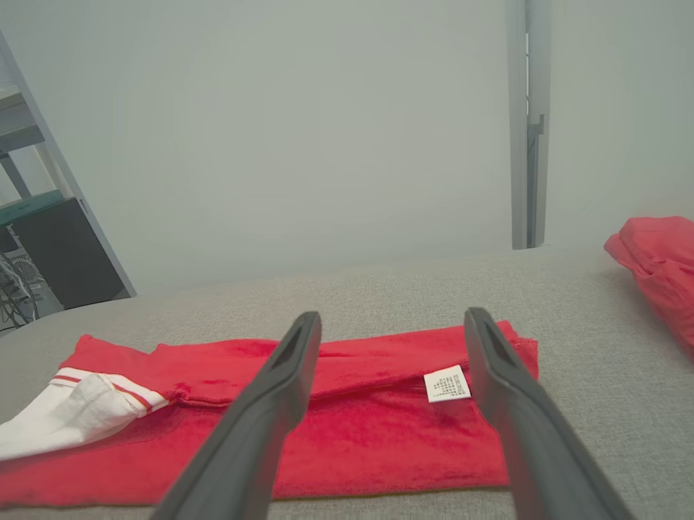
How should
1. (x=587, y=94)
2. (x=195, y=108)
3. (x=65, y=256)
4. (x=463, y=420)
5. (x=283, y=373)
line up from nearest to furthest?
(x=283, y=373), (x=463, y=420), (x=587, y=94), (x=195, y=108), (x=65, y=256)

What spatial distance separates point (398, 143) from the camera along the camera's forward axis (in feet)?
2.307

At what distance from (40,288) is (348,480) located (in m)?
1.600

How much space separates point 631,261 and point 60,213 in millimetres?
1815

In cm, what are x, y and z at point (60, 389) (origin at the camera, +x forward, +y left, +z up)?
(30.9, 23.8, -10.8)

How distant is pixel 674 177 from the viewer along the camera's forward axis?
61.1 centimetres

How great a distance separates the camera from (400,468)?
0.644 feet

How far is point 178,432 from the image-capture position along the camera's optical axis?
26.8 cm

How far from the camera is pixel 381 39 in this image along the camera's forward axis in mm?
648

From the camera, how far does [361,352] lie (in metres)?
0.286

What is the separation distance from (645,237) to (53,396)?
52.2 cm

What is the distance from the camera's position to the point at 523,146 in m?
0.660

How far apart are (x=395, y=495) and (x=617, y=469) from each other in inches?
4.90

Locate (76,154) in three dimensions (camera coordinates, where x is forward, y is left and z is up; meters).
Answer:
(0.847, 0.585, 0.228)

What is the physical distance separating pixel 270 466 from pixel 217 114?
79.0 centimetres

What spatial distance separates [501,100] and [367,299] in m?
0.484

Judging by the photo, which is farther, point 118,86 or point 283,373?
point 118,86

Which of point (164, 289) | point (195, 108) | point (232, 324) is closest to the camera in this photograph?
point (232, 324)

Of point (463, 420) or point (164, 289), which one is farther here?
point (164, 289)

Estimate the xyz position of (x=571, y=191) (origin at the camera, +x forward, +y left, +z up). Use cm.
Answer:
(66.5, -44.0, 13.6)

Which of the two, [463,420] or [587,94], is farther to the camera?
[587,94]

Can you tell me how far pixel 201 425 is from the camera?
0.877 ft

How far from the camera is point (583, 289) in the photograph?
0.322m
